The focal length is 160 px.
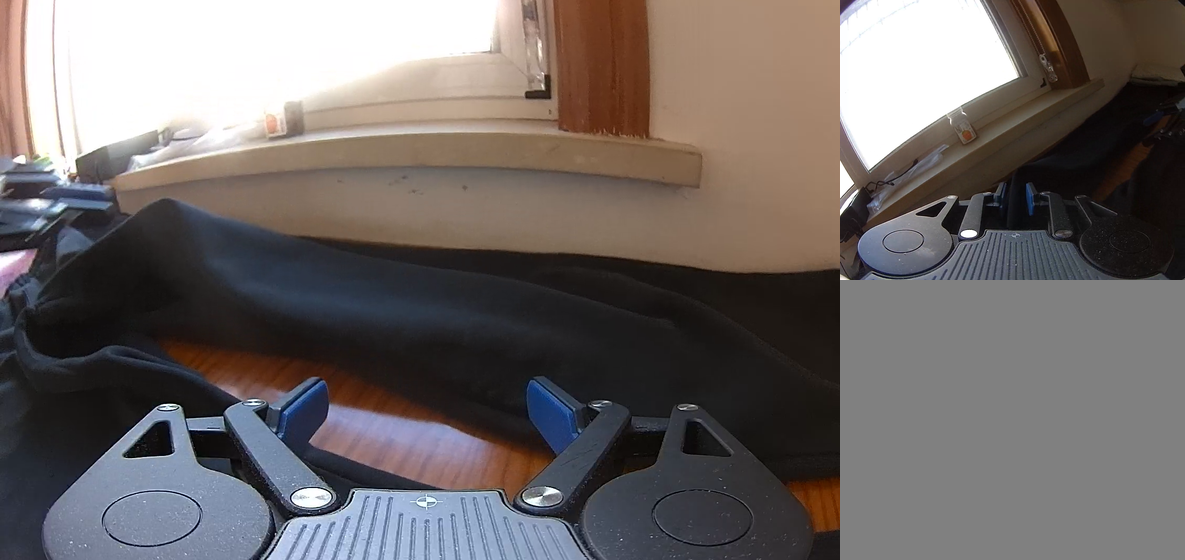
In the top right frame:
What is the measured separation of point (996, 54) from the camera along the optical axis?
433 millimetres

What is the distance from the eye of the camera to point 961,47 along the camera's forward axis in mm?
386

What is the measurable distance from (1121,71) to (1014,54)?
444 mm

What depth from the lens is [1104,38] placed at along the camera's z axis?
438 mm

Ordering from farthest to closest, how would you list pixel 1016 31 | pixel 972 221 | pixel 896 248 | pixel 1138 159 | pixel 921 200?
pixel 1016 31
pixel 921 200
pixel 1138 159
pixel 972 221
pixel 896 248

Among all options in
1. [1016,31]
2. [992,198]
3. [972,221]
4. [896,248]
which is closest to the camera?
[896,248]

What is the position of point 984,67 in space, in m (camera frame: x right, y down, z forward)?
(-0.094, -0.232, 0.428)

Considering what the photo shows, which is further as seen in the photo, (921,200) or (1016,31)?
(1016,31)

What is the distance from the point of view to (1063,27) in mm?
350

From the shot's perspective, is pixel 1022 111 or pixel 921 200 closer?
pixel 921 200

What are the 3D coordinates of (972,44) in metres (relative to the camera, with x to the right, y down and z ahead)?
(-0.130, -0.303, 0.398)

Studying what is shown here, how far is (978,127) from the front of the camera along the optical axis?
16.77 inches

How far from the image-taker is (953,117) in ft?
1.131

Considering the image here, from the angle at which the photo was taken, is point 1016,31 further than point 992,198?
Yes

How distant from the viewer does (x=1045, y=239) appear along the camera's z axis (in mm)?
57

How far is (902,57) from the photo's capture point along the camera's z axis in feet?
1.039

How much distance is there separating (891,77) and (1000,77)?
0.328m

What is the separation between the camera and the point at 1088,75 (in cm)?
42.9

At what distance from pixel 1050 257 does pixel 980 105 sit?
418mm

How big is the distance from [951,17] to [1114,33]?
0.634 metres

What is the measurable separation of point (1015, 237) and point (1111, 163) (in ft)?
0.864

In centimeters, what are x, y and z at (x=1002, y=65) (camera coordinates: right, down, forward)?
(-4.2, -24.8, 44.9)

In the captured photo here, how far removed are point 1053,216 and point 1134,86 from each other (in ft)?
2.299
